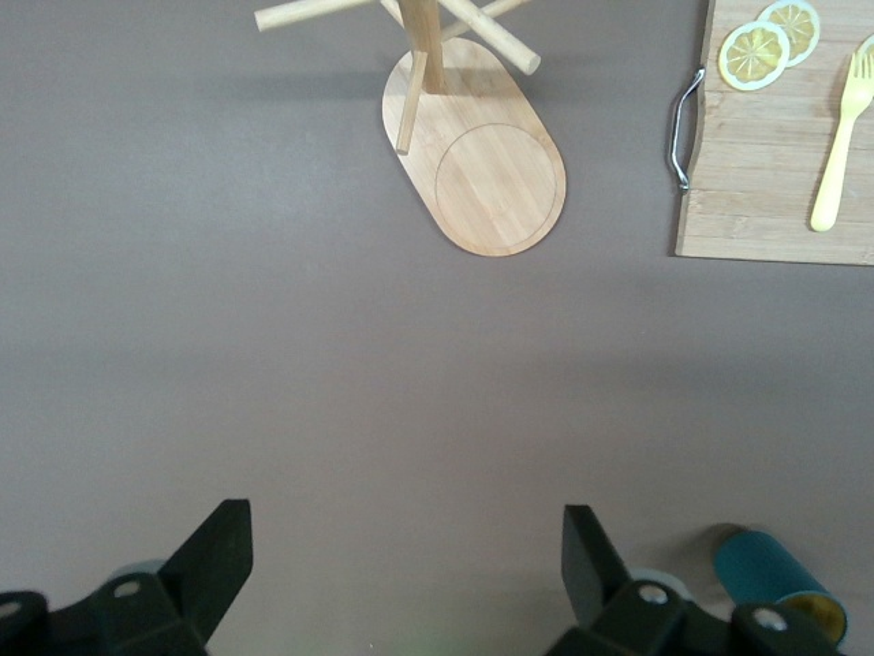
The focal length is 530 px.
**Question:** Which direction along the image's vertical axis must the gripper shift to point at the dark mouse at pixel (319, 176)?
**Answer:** not in this picture

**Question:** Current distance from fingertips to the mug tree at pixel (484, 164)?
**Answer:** 0.425 m

